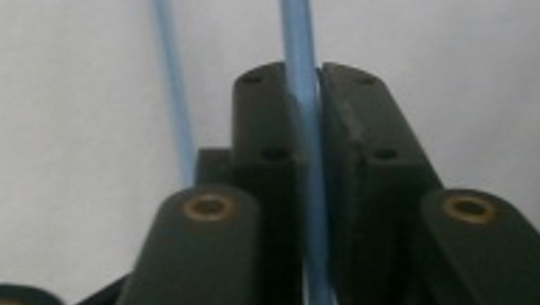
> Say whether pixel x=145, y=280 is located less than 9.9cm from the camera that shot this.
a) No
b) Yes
b)
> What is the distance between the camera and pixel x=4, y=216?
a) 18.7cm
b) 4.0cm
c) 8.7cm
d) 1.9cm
a)
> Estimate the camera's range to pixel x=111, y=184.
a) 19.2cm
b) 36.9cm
a)
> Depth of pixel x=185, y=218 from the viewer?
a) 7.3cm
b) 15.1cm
a)
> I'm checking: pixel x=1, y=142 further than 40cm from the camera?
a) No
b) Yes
a)
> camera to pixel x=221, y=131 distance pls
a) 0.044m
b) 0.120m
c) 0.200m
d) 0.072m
c)
